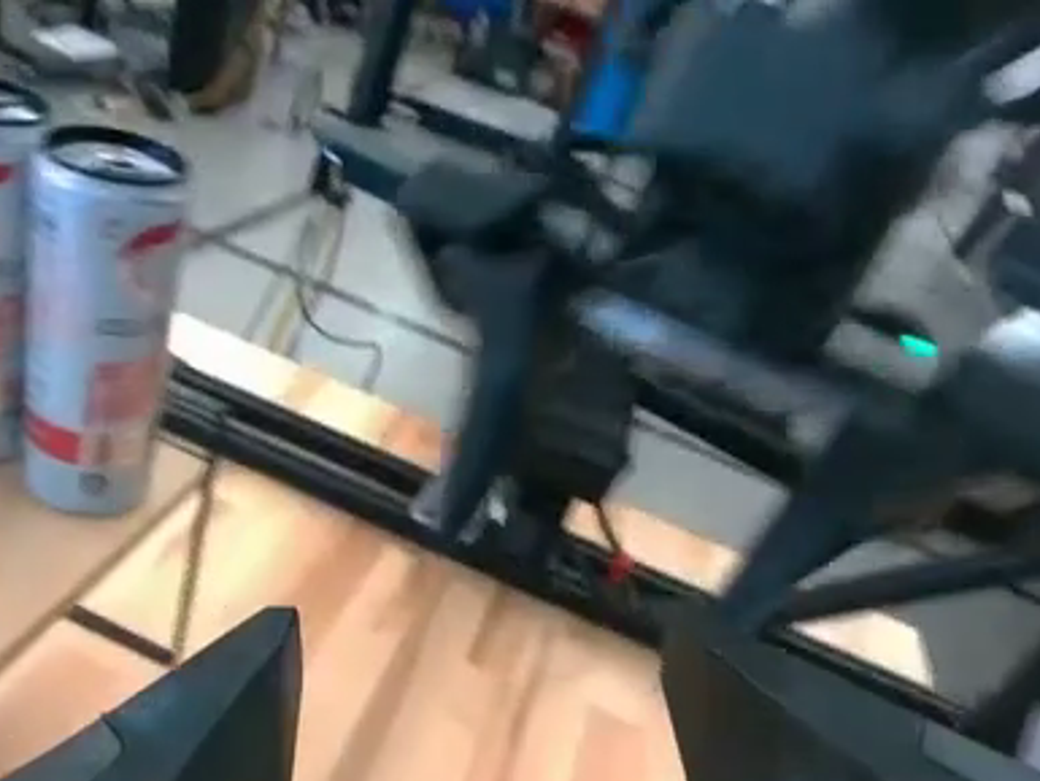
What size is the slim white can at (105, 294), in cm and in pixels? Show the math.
Physical span ~ 15.8 cm
Edge pixels: (96, 514), (112, 131)
Span in pixels = sqrt((112 - 96)**2 + (514 - 131)**2) = 383 px
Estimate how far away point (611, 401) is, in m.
0.588
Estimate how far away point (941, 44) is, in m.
0.167
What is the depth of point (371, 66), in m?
1.032
